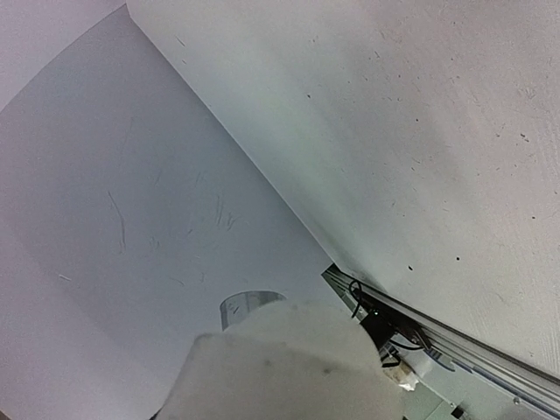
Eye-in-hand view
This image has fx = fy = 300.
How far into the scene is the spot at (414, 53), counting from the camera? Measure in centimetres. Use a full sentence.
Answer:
The distance between the lens and the spot at (414, 53) is 12.3 cm.
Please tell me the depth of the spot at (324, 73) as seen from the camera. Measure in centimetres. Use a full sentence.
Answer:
Seen from the camera, the spot at (324, 73) lies at a depth of 19.7 cm.
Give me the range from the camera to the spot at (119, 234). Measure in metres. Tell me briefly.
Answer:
The depth of the spot at (119, 234) is 0.542 m.
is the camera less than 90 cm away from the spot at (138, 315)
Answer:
yes
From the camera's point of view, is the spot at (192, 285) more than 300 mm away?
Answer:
yes
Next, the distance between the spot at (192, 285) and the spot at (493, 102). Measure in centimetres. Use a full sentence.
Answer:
In the real scene, the spot at (192, 285) and the spot at (493, 102) are separated by 58.5 cm, point to point.
